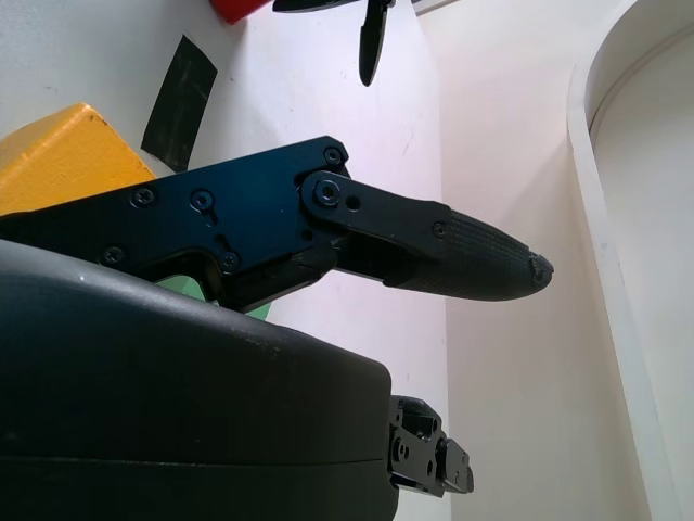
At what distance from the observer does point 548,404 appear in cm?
70.4

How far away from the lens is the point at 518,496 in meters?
0.67

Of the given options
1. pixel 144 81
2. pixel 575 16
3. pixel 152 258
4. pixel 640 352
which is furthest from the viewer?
pixel 575 16

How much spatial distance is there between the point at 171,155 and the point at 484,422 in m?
0.68

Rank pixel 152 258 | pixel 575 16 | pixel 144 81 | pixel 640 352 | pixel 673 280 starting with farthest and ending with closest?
pixel 575 16, pixel 673 280, pixel 640 352, pixel 144 81, pixel 152 258

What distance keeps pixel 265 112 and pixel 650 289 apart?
2.540ft

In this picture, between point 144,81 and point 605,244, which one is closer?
point 144,81

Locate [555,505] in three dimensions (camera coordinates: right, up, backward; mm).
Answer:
(305, -372, -646)

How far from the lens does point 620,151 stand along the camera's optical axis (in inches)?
36.20

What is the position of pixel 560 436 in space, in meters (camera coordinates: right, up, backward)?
(0.327, -0.281, -0.679)

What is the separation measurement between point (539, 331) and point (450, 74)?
64.7 centimetres

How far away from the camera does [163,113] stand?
222mm

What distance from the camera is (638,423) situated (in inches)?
22.30

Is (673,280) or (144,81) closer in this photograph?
(144,81)

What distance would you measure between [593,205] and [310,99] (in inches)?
21.89

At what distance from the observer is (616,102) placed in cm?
97.9

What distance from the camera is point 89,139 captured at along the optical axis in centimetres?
13.3

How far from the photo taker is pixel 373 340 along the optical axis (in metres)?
0.43

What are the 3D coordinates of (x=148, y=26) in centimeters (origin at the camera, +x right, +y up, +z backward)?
(-10.9, 12.3, -22.1)

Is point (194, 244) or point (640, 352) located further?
point (640, 352)

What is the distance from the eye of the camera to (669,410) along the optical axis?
2.225ft

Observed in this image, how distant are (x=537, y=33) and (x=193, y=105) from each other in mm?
1039

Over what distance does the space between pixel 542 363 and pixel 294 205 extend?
747 mm
